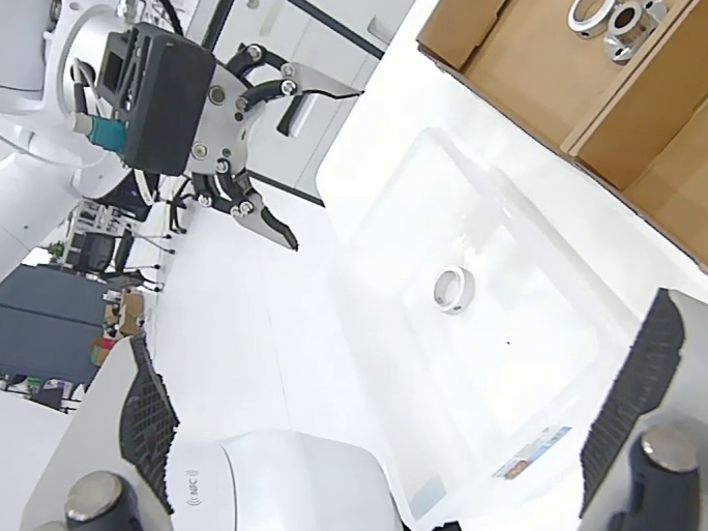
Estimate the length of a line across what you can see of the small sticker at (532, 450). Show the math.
Real size: about 5.6 cm
Opposite edges: (502, 477), (562, 426)
Size in the image = sqrt((562 - 502)^2 + (477 - 426)^2) = 79 px
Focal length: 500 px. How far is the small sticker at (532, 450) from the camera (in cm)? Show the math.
Distance = focal length * real size / size in the image = 500 * 5.6 / 79 = 35.4 cm
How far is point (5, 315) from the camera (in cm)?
426.6
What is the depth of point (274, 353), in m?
2.801
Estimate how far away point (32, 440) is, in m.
0.410
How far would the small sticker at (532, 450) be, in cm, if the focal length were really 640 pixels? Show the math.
Distance = focal length * real size / size in the image = 640 * 5.6 / 79 = 45.4 cm
